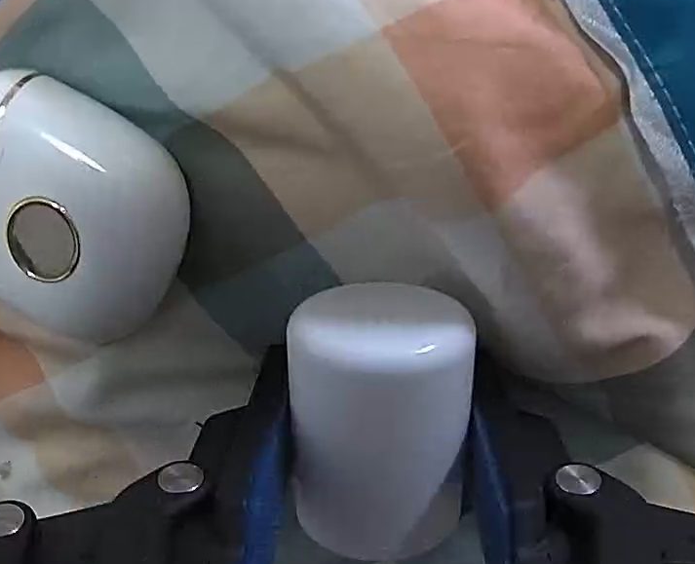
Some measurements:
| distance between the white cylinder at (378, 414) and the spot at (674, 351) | 2 inches. |
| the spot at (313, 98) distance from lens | 3 inches. |
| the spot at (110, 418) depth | 5 inches. |
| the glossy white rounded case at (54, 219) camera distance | 4 inches. |
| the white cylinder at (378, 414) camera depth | 4 inches. |
